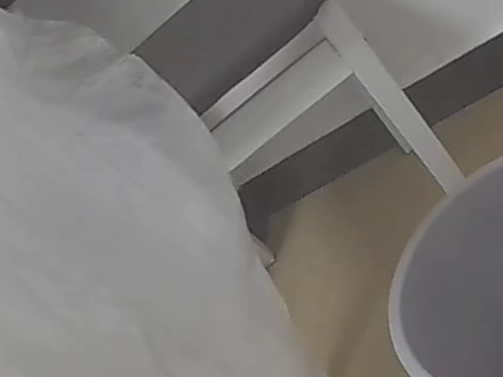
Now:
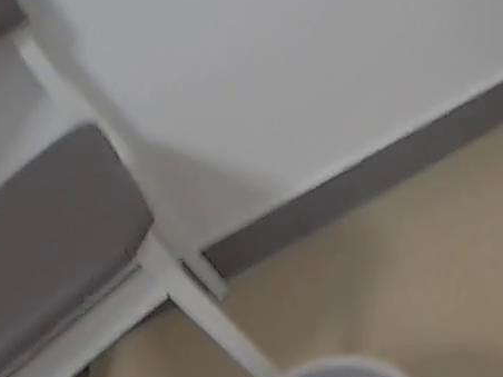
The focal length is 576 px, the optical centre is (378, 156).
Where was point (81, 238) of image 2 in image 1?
[260, 10]
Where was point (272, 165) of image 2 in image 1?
[468, 7]
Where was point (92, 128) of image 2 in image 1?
out of view
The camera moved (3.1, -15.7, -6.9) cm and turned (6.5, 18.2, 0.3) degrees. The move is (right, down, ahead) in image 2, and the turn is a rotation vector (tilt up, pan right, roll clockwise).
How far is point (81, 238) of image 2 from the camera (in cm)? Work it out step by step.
In image 1: (260, 10)
Lens distortion: too large to triangulate
Depth by eye: about 52.8 cm
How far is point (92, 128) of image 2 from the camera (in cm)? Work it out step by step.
In image 1: out of view, so can't triangulate
Depth by eye: about 72.9 cm
